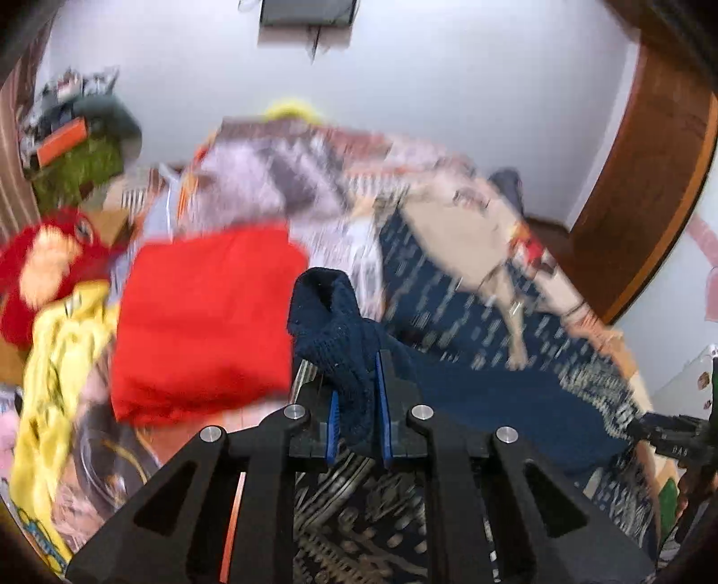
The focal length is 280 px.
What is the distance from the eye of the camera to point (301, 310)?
130mm

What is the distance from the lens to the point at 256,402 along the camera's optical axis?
0.816 feet

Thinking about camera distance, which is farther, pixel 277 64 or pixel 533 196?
pixel 533 196

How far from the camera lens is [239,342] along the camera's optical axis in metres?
0.239

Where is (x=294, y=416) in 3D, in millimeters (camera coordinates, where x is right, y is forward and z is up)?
(-20, 74, -37)

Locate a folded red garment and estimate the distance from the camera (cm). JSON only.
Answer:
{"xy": [202, 324], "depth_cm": 24.1}

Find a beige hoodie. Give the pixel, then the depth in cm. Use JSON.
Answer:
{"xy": [462, 238], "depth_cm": 36.5}

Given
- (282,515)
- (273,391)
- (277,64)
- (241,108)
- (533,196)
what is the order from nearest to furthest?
(282,515), (273,391), (277,64), (241,108), (533,196)

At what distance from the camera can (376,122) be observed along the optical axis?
1.185m

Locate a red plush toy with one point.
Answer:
(40, 265)

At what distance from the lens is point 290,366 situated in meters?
0.243

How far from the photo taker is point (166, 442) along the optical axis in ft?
0.609

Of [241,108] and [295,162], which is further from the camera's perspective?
[241,108]

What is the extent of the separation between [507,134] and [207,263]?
1654 mm

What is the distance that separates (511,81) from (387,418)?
1690 mm

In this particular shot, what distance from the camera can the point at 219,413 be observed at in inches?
9.10

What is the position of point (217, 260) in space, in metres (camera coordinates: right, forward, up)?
(-0.171, 0.298, 0.035)

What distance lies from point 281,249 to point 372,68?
119.0 cm

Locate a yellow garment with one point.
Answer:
[58,360]

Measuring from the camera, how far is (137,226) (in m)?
0.554

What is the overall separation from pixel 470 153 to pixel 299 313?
5.209 feet

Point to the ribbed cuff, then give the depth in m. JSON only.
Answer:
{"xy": [323, 310], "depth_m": 0.131}
